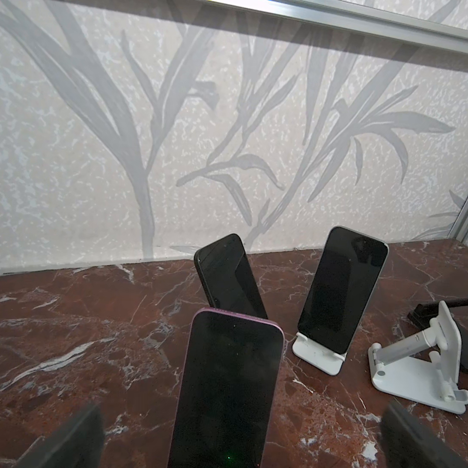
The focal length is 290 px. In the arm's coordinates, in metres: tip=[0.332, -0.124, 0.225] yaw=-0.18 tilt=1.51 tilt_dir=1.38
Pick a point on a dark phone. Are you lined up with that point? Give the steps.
Dark phone: at (353, 255)
Where the gripper would land if lowered vertically: below the image
Gap right in the image: about 0.144 m
Gap up in the image: about 0.246 m
Image right, in the arm's axes = (cos(yaw), sin(yaw)) = (cos(-0.18), sin(-0.18)) = (0.984, -0.179)
Image up, in the arm's axes = (-sin(yaw), cos(yaw)) = (0.179, 0.984)
Move = gap right * image right + gap up * image up = 0.144 * (0.984, -0.179) + 0.246 * (0.179, 0.984) = (0.186, 0.216) m
Goal = tip + move = (0.332, -0.124) + (0.186, 0.216) = (0.518, 0.092) m
Distance to move = sqrt(0.186^2 + 0.216^2) = 0.285 m
Lined up (within 0.02 m)? 0.285 >= 0.02, so no
